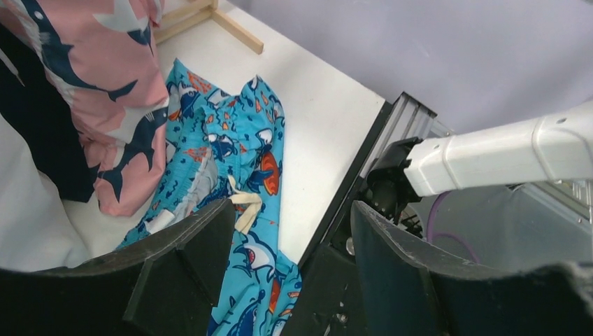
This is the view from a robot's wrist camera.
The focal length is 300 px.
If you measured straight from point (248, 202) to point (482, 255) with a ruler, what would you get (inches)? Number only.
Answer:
17.2
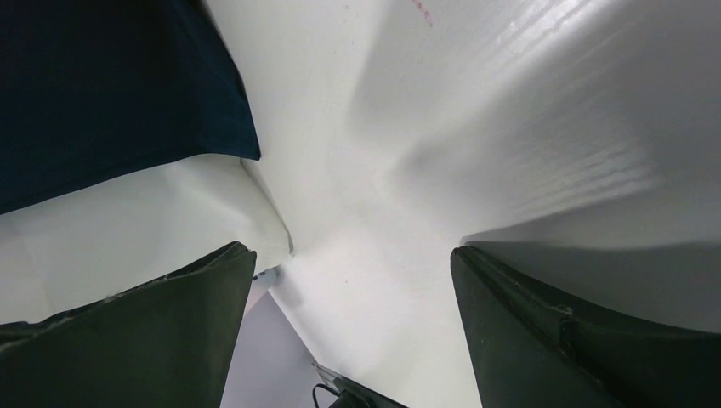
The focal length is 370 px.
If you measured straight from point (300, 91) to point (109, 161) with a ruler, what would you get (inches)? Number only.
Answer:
6.2
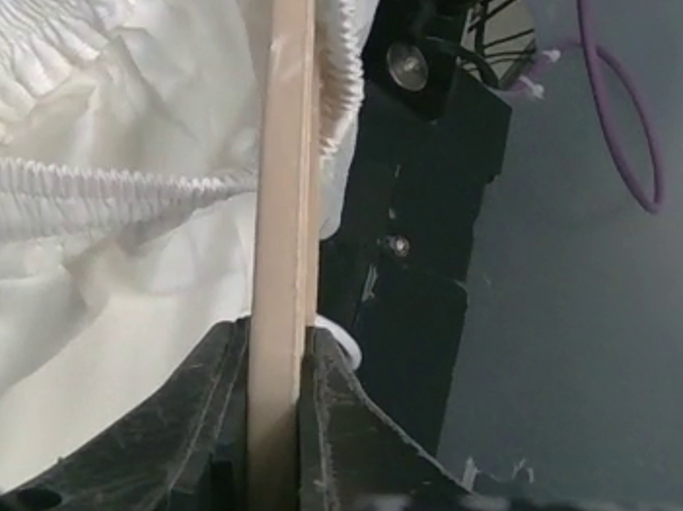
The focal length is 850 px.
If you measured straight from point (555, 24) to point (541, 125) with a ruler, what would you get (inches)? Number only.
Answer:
3.4
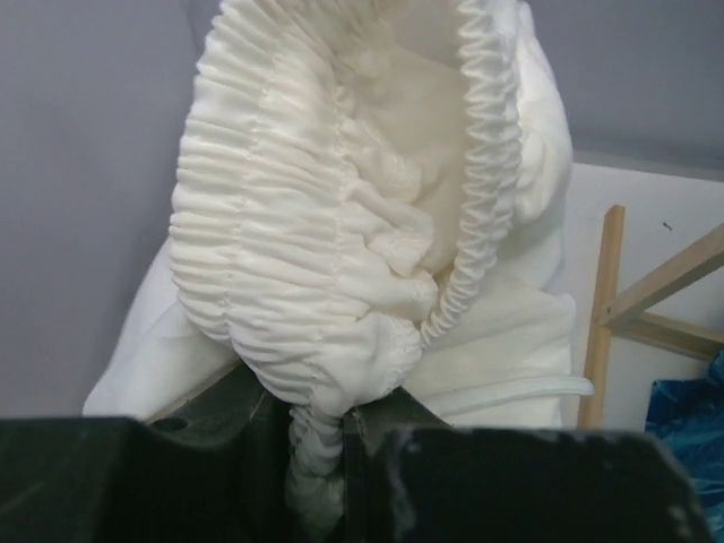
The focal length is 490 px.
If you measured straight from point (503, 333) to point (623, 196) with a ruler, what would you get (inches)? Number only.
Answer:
21.4
